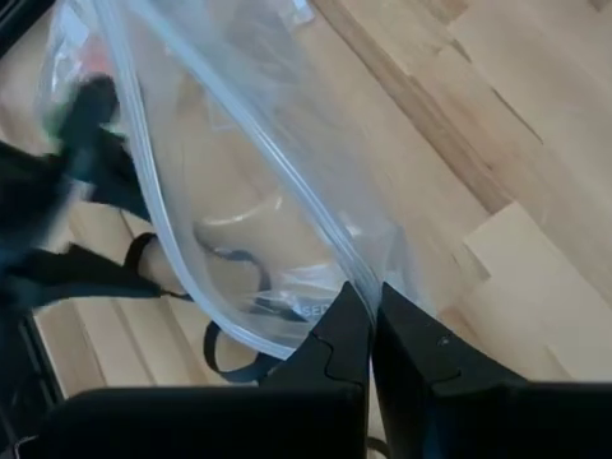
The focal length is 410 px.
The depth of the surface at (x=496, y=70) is 28 centimetres.
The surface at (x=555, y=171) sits 26 centimetres from the camera.
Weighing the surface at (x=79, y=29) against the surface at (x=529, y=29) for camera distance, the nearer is the surface at (x=529, y=29).
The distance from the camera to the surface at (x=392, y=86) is 31 centimetres.
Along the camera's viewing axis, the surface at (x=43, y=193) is 24 centimetres out.
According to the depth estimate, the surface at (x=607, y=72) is 26 centimetres from the camera.
